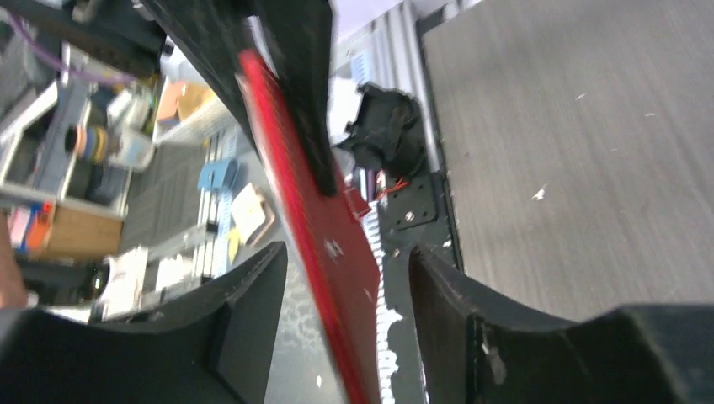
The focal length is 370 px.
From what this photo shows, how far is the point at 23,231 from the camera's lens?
9.602 feet

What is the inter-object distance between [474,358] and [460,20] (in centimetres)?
60.0

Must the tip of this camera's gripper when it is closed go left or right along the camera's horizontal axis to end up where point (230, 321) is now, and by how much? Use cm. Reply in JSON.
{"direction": "left", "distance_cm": 2.4}

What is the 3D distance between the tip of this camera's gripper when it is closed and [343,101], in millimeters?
289

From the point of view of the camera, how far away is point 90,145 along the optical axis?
3.00 m

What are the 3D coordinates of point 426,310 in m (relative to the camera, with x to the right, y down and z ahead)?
(0.023, 0.033, 0.113)

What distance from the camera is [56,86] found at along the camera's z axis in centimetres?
47.1

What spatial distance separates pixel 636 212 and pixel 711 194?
55 millimetres

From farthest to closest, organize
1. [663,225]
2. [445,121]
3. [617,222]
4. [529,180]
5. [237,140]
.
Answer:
[237,140] → [445,121] → [529,180] → [617,222] → [663,225]

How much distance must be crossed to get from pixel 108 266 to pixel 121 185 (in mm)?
3064

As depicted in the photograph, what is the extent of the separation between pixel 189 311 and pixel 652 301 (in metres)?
0.40

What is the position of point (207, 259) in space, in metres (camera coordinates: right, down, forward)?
(-0.307, 0.112, 0.768)

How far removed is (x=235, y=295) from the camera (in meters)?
0.09

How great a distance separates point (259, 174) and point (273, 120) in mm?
671

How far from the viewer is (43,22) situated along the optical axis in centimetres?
28.5

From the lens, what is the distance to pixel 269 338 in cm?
11.8

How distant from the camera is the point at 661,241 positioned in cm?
33.1

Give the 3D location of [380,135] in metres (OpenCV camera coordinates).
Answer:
(0.032, -0.080, 0.412)

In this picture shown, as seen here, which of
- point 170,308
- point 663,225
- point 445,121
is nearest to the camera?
point 170,308

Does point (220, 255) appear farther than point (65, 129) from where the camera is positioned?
No

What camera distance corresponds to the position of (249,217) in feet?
2.25

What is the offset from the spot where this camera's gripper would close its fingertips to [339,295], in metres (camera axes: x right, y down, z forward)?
(-0.001, 0.008, -0.041)

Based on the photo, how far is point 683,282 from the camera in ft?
1.03

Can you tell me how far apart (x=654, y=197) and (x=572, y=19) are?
248 mm

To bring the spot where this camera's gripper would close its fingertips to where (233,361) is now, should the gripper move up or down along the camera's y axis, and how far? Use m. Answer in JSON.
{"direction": "down", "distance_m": 0.018}

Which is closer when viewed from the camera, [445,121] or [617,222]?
[617,222]

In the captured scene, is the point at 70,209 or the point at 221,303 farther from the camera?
the point at 70,209
